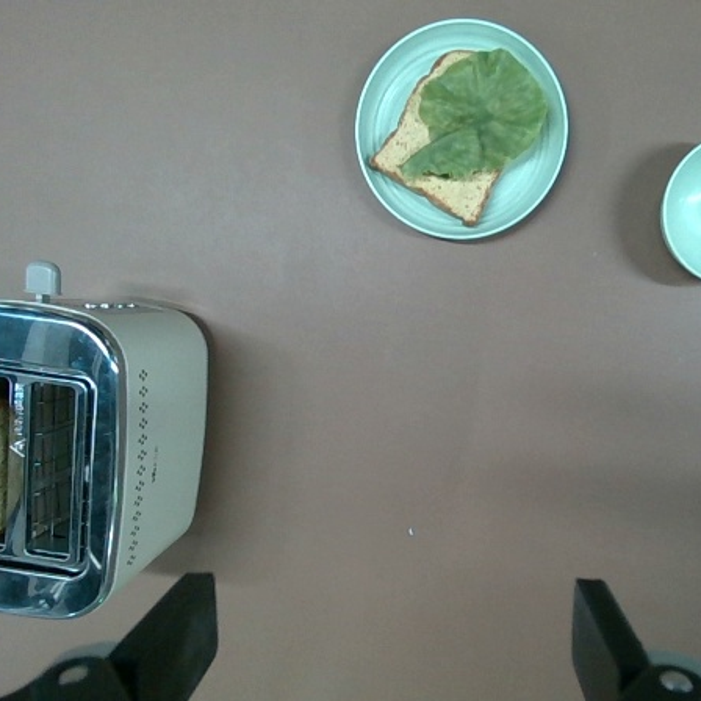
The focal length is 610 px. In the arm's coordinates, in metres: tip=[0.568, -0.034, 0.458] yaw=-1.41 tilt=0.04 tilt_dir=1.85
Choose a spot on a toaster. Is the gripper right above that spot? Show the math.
Toaster: pixel (100, 382)
Spot straight below the gripper: (442, 401)
Error right in the picture ~ -0.252 m
Error up in the picture ~ 0.039 m
Picture right, in the arm's axes = (cos(yaw), sin(yaw)) = (cos(-1.41), sin(-1.41)) = (0.160, -0.987)
Picture up, in the arm's axes = (-sin(yaw), cos(yaw)) = (0.987, 0.160)
Move = error right * picture right + error up * picture up = -0.252 * (0.160, -0.987) + 0.039 * (0.987, 0.160) = (-0.002, 0.255) m
New position = tip + move = (0.568, -0.034) + (-0.002, 0.255) = (0.566, 0.221) m
Distance to move = sqrt((-0.002)**2 + 0.255**2) = 0.255 m
Lined up (within 0.02 m)? 0.255 >= 0.02, so no
